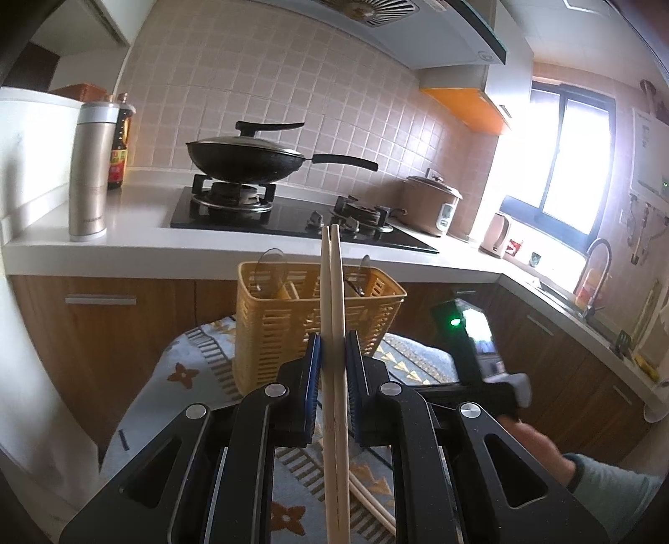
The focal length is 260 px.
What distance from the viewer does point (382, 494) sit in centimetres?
19.4

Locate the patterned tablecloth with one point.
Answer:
[197,368]

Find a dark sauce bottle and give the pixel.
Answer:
(119, 147)

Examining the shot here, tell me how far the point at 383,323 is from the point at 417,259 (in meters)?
0.350

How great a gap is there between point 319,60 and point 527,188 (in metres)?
1.424

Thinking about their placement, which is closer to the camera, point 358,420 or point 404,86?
point 358,420

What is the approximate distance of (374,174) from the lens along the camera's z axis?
3.591 ft

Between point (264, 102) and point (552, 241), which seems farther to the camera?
point (552, 241)

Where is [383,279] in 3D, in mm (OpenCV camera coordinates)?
(65, 3, 334)

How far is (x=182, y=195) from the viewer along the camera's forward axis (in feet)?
1.874

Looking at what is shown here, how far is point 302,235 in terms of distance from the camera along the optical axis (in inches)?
20.18

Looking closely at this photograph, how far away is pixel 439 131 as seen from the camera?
44.70 inches

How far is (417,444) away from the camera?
0.053 m

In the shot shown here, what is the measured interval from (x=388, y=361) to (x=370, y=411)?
13.75 inches

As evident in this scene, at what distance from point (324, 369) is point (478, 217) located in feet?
5.038

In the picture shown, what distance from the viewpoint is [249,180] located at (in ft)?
1.779

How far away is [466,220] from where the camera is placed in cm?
136.4

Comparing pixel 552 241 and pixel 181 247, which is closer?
pixel 181 247

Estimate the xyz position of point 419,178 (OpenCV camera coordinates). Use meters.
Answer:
(0.375, -0.433, 1.031)
